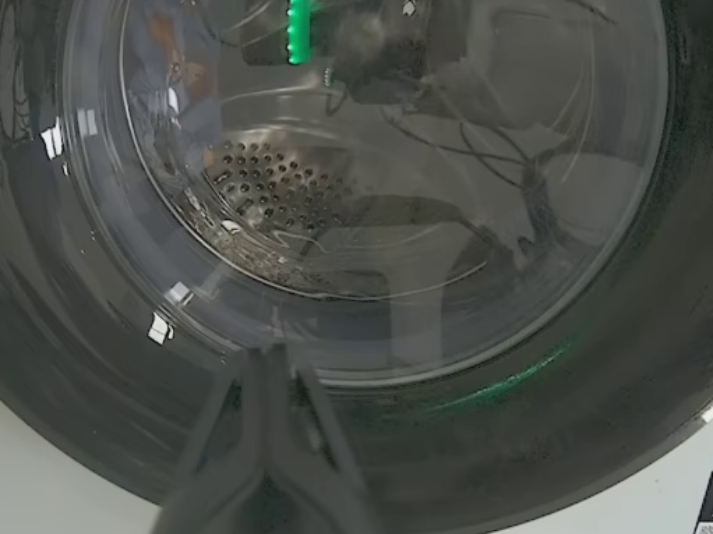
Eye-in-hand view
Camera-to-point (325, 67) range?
I'd say 343 millimeters.
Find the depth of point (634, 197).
Somewhere near 341 millimeters.
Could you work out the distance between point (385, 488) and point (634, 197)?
203 millimeters
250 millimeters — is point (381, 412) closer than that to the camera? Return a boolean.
False
